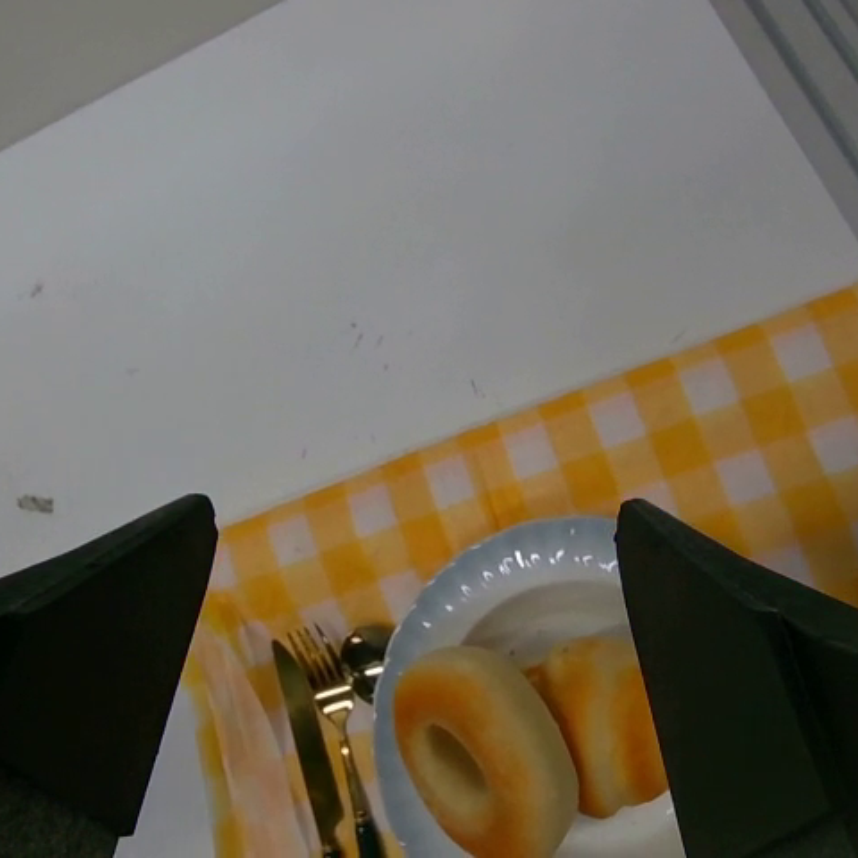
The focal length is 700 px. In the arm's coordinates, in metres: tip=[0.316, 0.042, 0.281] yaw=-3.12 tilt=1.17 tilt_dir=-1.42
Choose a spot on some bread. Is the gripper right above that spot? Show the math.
Bread: at (485, 755)
Going straight down, the gripper lands at: (559, 579)
Offset right in the picture ≈ -0.026 m
Offset up in the picture ≈ -0.075 m
Picture right, in the arm's axes = (cos(yaw), sin(yaw)) = (cos(-3.12), sin(-3.12)) = (-1.000, -0.022)
Picture up, in the arm's axes = (-sin(yaw), cos(yaw)) = (0.022, -1.000)
Move = offset right * picture right + offset up * picture up = -0.026 * (-1.000, -0.022) + (-0.075) * (0.022, -1.000) = (0.024, 0.076) m
Goal = tip + move = (0.316, 0.042) + (0.024, 0.076) = (0.340, 0.118) m
Distance to move = sqrt(0.024^2 + 0.076^2) = 0.080 m
Lined up (within 0.02 m)? 0.080 >= 0.02, so no
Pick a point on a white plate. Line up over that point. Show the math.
White plate: at (533, 588)
Going straight down, the gripper lands at: (559, 579)
Offset right in the picture ≈ -0.014 m
Offset up in the picture ≈ -0.005 m
Picture right, in the arm's axes = (cos(yaw), sin(yaw)) = (cos(-3.12), sin(-3.12)) = (-1.000, -0.022)
Picture up, in the arm's axes = (-sin(yaw), cos(yaw)) = (0.022, -1.000)
Move = offset right * picture right + offset up * picture up = -0.014 * (-1.000, -0.022) + (-0.005) * (0.022, -1.000) = (0.014, 0.005) m
Goal = tip + move = (0.316, 0.042) + (0.014, 0.005) = (0.330, 0.047) m
Distance to move = sqrt(0.014^2 + 0.005^2) = 0.015 m
Lined up before the move (within 0.02 m)? 0.015 < 0.02, so yes
